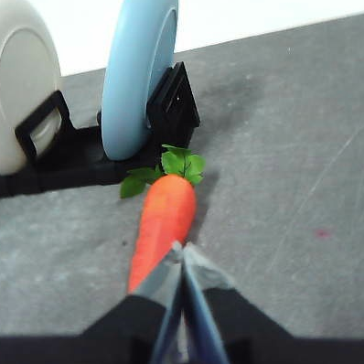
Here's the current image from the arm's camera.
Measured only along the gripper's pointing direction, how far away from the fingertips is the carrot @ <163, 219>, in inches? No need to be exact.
6
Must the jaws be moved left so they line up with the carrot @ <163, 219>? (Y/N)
Y.
